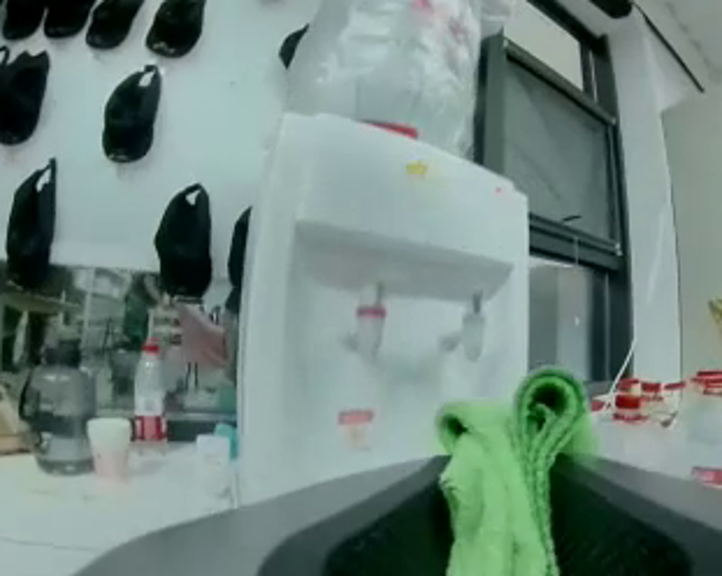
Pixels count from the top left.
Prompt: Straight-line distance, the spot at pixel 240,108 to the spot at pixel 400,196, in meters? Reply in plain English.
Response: About 0.84 m, straight-line.

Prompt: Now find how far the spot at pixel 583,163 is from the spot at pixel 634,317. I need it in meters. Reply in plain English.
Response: Estimated: 0.79 m.

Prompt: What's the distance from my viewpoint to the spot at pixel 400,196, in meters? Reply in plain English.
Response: It's about 0.32 m away.

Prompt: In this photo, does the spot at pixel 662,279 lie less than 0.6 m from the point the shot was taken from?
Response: no

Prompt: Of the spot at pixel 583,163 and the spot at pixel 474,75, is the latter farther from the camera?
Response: no

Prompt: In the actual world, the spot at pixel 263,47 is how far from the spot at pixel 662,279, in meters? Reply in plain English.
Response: 1.78 m or so.

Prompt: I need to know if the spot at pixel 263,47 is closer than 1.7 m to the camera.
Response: yes

